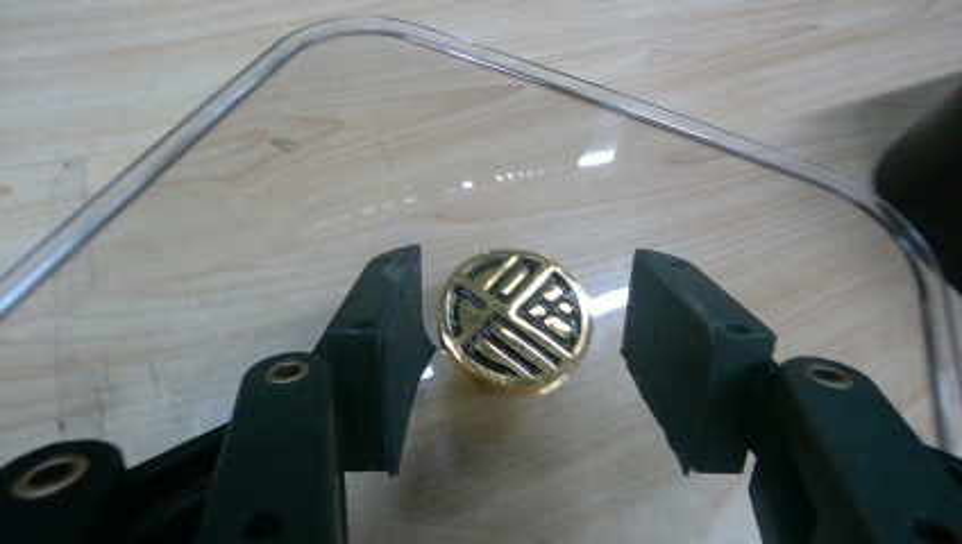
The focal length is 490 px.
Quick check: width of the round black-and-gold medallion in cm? 3.1 cm
